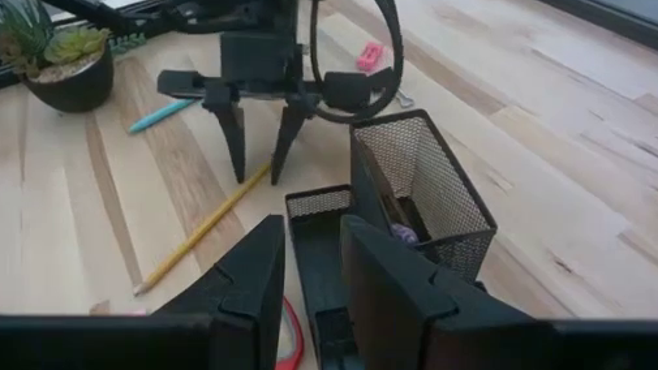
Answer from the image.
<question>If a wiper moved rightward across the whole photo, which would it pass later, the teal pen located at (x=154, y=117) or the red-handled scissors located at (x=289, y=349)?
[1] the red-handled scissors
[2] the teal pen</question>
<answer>[1]</answer>
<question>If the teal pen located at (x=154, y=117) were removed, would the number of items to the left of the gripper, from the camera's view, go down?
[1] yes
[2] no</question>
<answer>[1]</answer>
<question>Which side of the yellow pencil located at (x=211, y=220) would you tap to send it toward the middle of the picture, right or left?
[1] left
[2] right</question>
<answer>[1]</answer>
